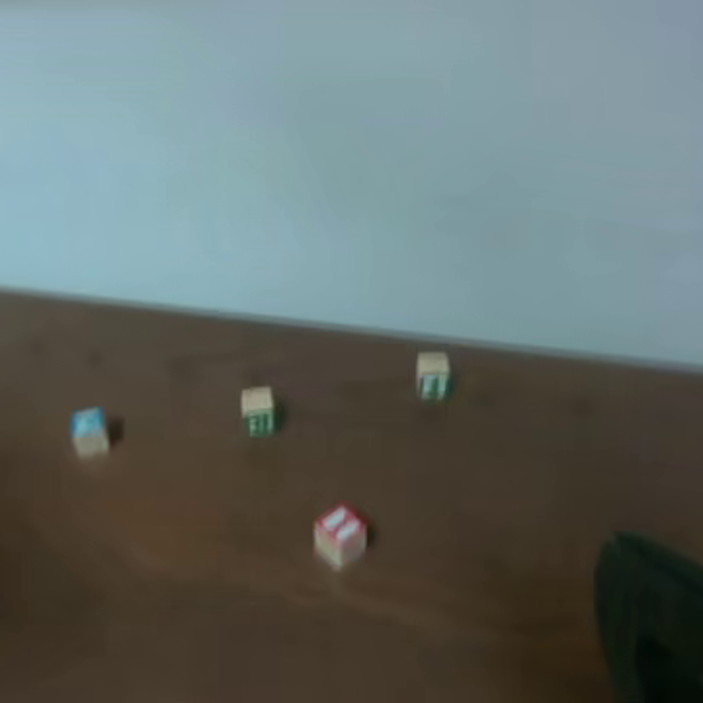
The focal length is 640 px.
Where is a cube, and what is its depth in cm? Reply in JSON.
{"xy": [340, 526], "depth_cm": 49.6}
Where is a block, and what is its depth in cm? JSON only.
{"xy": [256, 397], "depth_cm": 61.8}
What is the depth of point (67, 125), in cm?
73.7
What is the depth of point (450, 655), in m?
0.441
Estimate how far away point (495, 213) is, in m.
0.631
